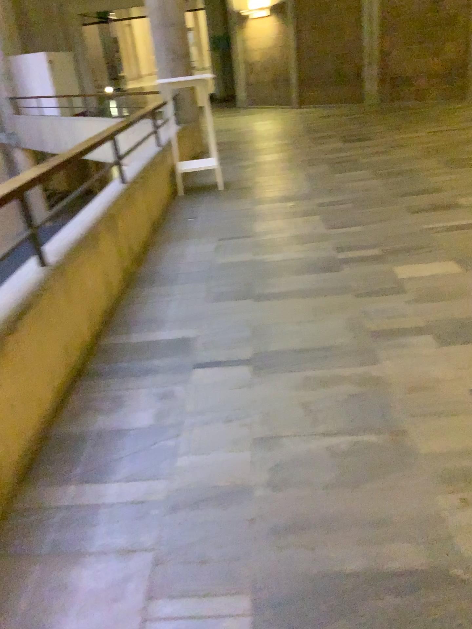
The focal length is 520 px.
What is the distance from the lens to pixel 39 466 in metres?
2.07

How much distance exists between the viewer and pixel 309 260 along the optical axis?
371cm

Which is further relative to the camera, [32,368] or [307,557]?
[32,368]

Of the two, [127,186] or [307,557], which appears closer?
[307,557]

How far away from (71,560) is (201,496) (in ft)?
1.52

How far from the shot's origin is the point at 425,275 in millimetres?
3256

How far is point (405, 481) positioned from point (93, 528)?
3.53ft

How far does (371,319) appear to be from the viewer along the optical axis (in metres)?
2.84

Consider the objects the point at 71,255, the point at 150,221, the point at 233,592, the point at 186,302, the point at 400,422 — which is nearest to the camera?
the point at 233,592

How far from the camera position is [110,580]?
1.58 metres

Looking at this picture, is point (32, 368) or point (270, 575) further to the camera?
point (32, 368)

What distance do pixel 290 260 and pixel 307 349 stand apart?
1.24 metres

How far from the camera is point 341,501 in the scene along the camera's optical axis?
69.1 inches

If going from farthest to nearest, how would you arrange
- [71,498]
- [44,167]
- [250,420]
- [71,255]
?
[71,255] > [44,167] > [250,420] > [71,498]

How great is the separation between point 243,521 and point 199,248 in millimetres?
2769

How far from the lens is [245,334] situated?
286 centimetres

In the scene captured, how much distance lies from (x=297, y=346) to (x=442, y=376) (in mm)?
713

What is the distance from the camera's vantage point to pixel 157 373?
2607 millimetres

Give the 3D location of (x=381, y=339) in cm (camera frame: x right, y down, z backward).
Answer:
(74, 16, -265)

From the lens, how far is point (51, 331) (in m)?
2.44

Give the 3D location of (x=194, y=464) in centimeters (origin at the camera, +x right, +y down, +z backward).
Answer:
(-16, 60, -200)

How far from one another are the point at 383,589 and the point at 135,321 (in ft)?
6.83

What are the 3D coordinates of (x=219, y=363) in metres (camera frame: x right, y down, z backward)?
(-0.08, 0.28, -2.63)
